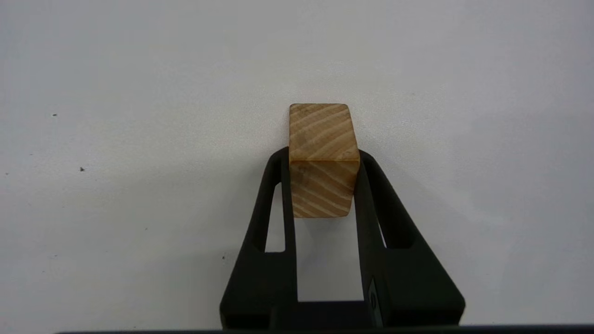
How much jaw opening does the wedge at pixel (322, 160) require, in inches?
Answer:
Around 0.9 inches, I'd say.
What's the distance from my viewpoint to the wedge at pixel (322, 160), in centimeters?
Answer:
The wedge at pixel (322, 160) sits about 10.1 centimeters away.
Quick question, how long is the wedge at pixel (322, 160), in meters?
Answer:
Somewhere around 0.047 meters.
